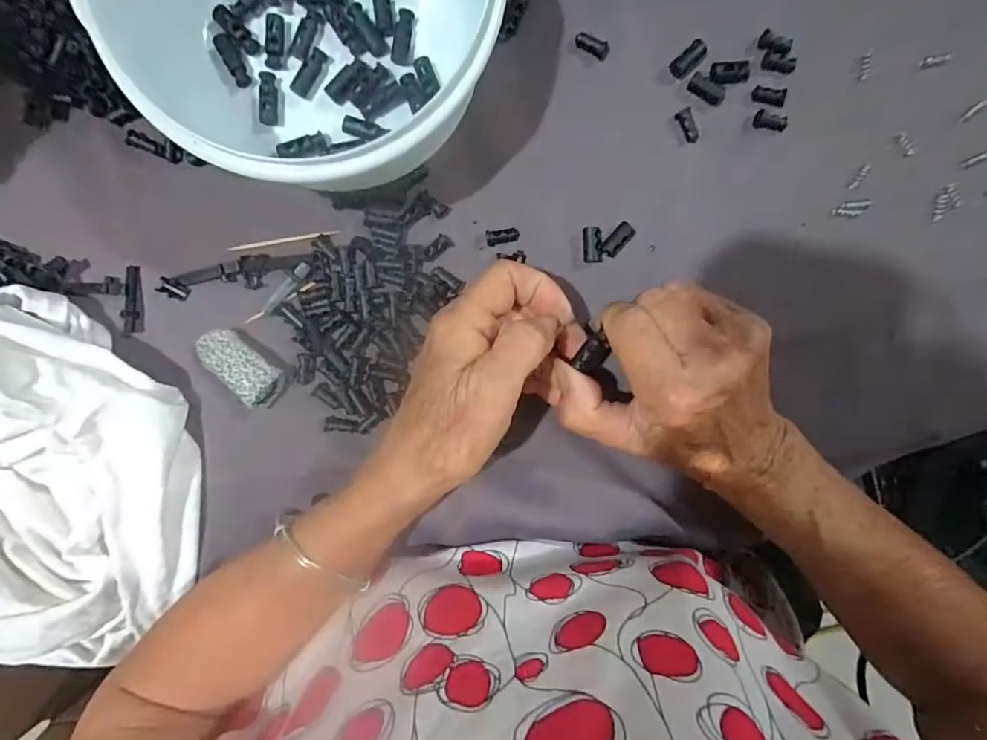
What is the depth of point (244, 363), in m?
0.269
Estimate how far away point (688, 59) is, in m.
0.268
